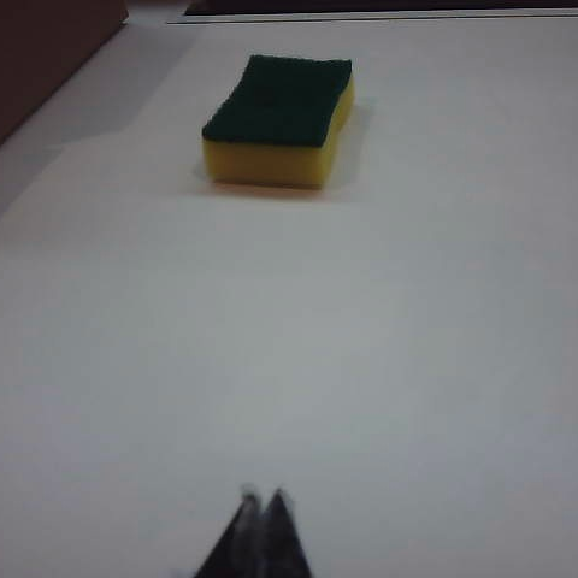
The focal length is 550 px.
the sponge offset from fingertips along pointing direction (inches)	9.3
